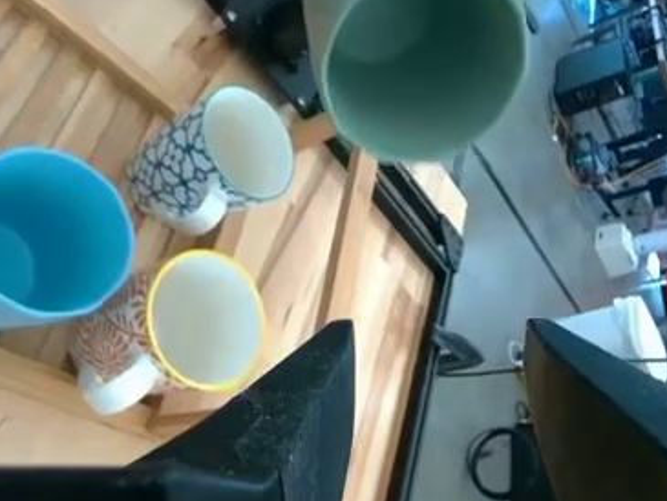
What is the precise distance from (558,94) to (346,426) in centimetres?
537.7

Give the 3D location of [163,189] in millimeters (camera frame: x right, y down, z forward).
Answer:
(-119, -43, 432)

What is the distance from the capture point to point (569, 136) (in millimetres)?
4940

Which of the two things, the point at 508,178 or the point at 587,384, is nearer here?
the point at 587,384

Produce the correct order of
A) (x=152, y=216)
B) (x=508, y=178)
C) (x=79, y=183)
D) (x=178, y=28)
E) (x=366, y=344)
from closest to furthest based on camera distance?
1. (x=79, y=183)
2. (x=152, y=216)
3. (x=178, y=28)
4. (x=366, y=344)
5. (x=508, y=178)

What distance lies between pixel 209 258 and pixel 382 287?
356 mm

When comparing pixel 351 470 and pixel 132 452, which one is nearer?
pixel 132 452

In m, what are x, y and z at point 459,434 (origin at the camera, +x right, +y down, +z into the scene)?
(0.582, 0.844, 2.697)

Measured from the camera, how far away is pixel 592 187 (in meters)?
5.077

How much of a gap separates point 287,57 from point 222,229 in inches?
8.44

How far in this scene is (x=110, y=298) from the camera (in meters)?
0.363

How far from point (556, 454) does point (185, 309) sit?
290mm

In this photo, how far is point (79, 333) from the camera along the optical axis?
1.257 ft

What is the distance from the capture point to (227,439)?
0.064 m

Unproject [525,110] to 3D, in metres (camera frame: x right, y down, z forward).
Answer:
(1.440, -1.048, 4.318)

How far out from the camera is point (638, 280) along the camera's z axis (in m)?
4.930

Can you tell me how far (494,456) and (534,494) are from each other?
24.5 cm

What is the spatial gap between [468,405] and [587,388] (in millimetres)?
2903

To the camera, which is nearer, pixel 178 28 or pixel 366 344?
pixel 178 28

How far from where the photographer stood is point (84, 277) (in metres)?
0.351

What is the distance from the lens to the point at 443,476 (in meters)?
2.522

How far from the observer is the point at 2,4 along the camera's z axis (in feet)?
1.388

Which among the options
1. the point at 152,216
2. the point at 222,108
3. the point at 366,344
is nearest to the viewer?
the point at 222,108
